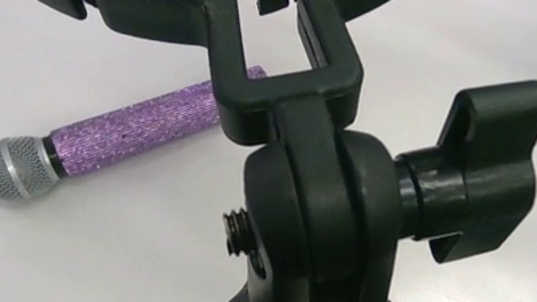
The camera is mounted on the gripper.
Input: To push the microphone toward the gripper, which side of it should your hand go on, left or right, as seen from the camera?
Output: left
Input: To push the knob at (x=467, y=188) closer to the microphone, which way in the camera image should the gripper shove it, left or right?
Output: left
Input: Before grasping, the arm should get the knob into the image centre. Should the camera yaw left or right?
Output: right
